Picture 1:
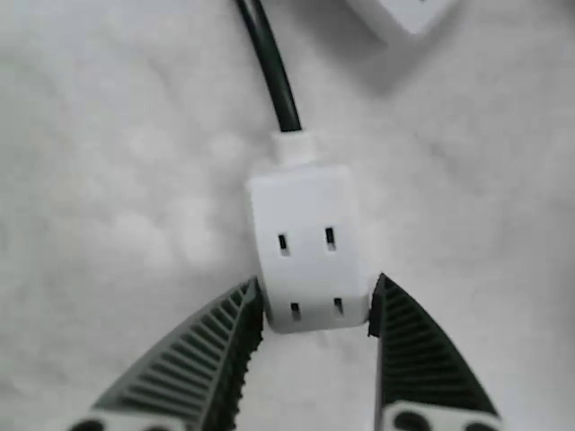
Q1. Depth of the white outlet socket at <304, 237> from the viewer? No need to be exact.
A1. 11 centimetres

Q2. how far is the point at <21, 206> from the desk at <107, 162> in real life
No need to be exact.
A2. 3 centimetres

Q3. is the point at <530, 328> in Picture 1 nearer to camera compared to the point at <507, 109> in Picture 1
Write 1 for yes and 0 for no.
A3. 0

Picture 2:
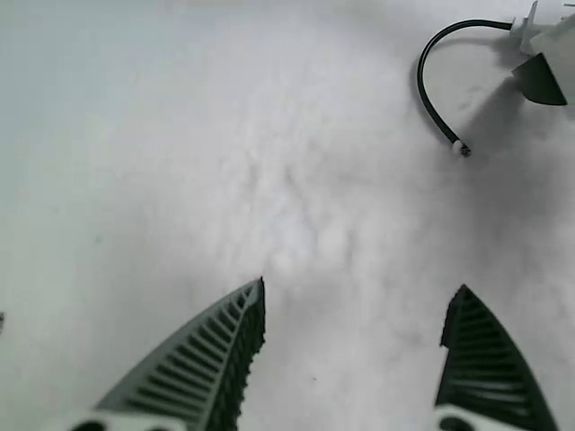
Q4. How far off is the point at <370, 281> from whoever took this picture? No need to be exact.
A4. 17 centimetres

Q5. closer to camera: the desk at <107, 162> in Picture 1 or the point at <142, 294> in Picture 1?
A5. the desk at <107, 162> in Picture 1

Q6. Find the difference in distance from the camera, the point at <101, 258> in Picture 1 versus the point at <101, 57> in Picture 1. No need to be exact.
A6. 3 centimetres

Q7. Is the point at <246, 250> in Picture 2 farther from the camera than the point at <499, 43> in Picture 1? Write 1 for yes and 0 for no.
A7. 1

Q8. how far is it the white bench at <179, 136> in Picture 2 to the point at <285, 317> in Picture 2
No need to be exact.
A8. 11 centimetres

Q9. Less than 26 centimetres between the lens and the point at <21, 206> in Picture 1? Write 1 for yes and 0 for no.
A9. 1

